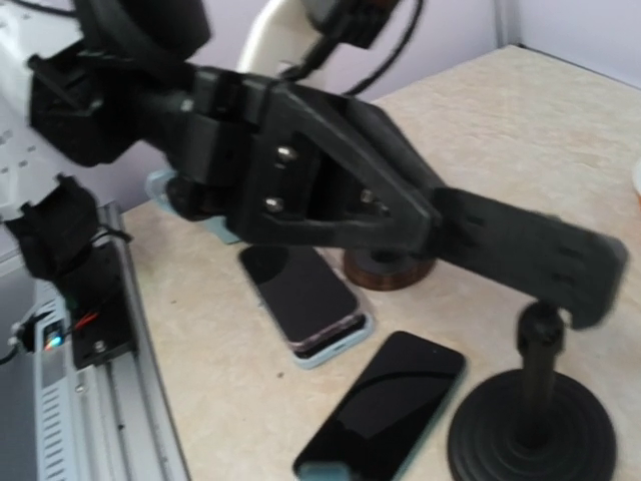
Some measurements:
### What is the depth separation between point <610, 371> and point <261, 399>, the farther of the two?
2.4 in

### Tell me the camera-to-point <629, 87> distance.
25.0 in

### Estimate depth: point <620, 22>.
25.1 in

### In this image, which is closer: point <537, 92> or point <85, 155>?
point <85, 155>

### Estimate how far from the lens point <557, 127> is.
23.5 in

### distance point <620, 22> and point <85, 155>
28.5 in

